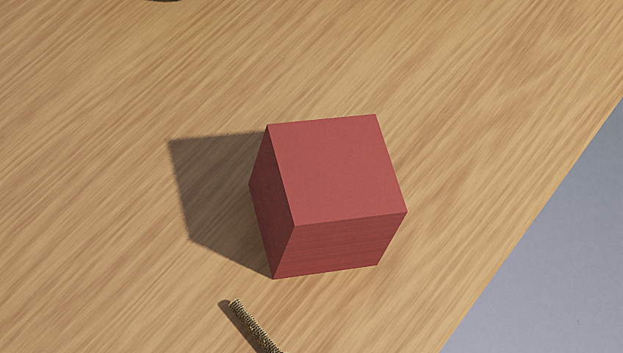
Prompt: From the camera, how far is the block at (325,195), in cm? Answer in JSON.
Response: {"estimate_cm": 48.7}

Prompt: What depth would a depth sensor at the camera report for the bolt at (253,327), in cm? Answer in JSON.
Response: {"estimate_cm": 49.7}

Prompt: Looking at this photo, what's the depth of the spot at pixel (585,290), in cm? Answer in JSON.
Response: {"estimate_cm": 132.8}

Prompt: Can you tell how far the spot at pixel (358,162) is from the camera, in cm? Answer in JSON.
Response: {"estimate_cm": 49.9}

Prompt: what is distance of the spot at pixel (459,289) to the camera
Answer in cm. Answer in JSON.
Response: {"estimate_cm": 53.8}

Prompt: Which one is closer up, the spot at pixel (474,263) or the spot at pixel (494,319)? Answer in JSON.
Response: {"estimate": "spot at pixel (474,263)"}

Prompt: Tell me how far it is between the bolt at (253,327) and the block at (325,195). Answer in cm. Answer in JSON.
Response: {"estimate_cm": 6.9}

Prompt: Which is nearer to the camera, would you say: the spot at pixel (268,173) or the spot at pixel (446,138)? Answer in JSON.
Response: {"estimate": "spot at pixel (268,173)"}

